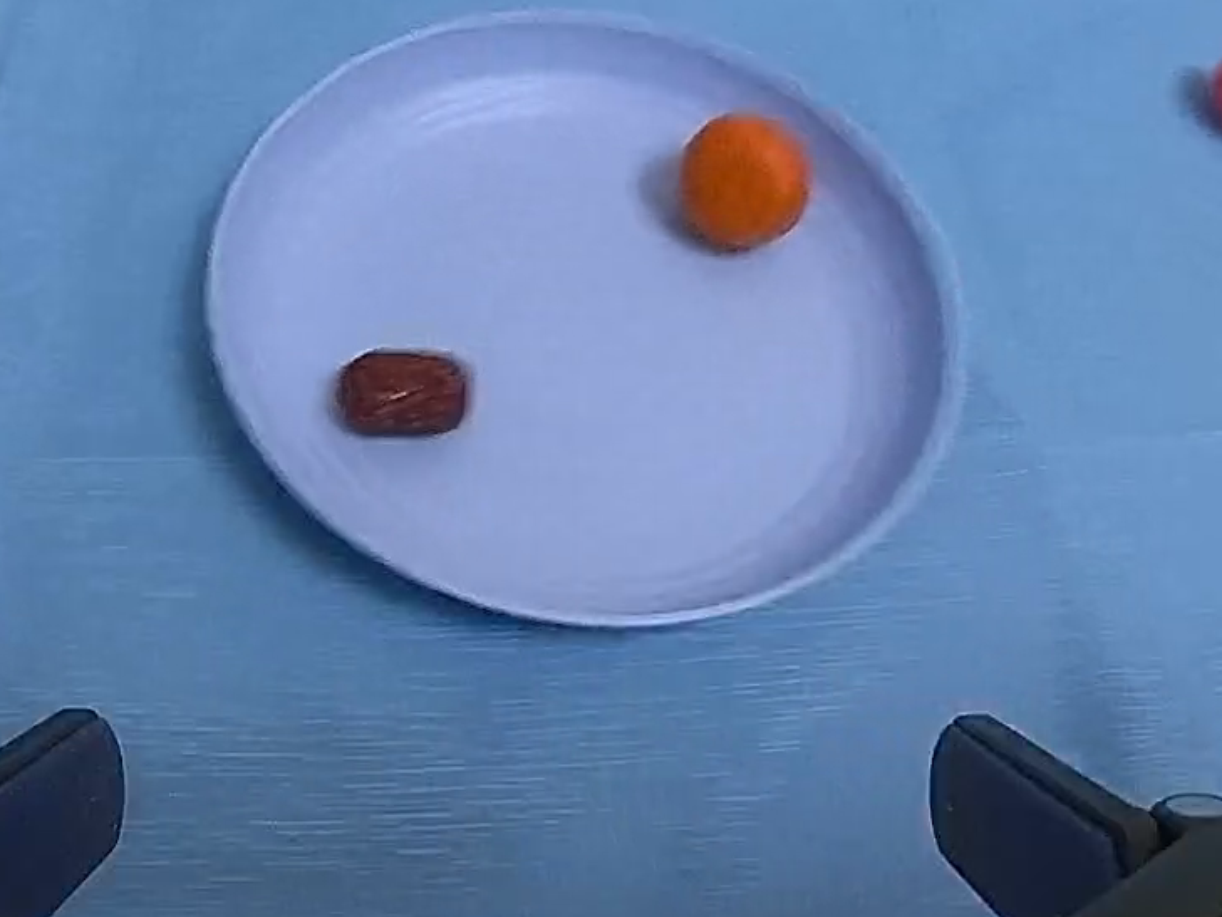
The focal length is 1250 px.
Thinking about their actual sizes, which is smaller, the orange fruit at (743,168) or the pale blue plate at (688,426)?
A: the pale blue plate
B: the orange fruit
B
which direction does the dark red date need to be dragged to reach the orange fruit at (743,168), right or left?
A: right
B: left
A
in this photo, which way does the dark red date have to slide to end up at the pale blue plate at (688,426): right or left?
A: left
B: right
B
